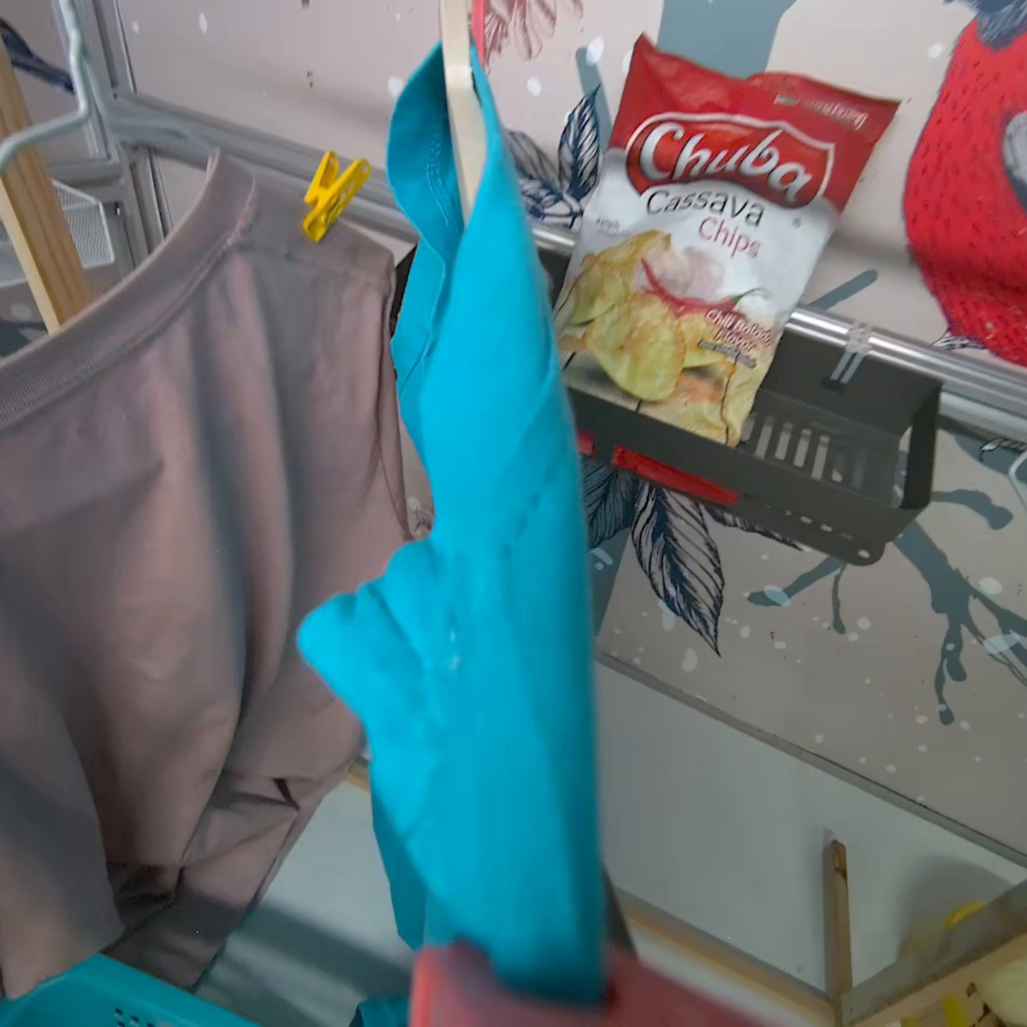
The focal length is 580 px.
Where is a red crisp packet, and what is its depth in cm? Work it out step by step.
Pixel: (733, 162)
Endpoints: (659, 418), (767, 73)
Apparent size = √((767 − 659)² + (418 − 73)²) = 362 px
Actual size ≈ 24.0 cm
Depth = focal length × actual size / apparent size = 580 × 24.0 / 362 = 38.5 cm
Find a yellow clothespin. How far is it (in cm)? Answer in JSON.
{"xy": [335, 201], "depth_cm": 34.8}
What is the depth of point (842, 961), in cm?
48.6
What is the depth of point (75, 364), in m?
0.27
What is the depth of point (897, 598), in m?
0.57
